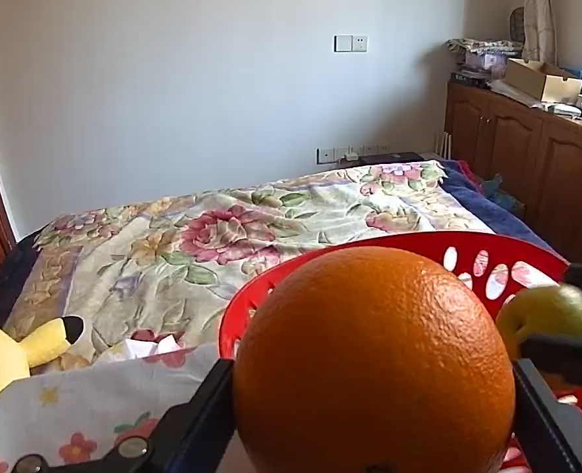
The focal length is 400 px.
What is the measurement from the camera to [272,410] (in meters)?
0.080

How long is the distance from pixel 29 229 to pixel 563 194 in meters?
2.643

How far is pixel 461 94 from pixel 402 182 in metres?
1.006

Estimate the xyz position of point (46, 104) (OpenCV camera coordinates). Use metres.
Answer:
(-1.244, -0.642, 1.650)

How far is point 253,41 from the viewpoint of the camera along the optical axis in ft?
5.758

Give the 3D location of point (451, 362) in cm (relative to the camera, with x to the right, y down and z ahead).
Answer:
(3.2, 2.6, 7.4)

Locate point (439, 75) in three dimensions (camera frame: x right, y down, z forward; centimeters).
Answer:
(78.3, -90.9, 199.9)

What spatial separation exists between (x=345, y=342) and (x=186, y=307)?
802mm

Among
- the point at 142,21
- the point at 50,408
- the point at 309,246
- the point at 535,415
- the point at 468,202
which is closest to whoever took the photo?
the point at 535,415

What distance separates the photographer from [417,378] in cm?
7.2

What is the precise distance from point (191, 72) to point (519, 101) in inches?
59.14

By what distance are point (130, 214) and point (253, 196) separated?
0.403 meters

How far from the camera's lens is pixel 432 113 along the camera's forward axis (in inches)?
83.28

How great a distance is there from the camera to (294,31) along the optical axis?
5.805 ft

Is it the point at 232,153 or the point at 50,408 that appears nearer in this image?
the point at 50,408

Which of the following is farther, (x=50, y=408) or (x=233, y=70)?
(x=233, y=70)

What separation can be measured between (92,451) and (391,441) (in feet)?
0.949

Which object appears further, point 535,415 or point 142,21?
point 142,21

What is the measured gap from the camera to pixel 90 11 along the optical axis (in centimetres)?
149.5

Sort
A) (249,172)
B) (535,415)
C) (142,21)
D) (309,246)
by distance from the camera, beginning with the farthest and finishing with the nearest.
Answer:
(249,172) → (142,21) → (309,246) → (535,415)

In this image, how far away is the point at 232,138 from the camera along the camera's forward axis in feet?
6.479

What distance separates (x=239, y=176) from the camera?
2.081 meters

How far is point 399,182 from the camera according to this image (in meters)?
1.301
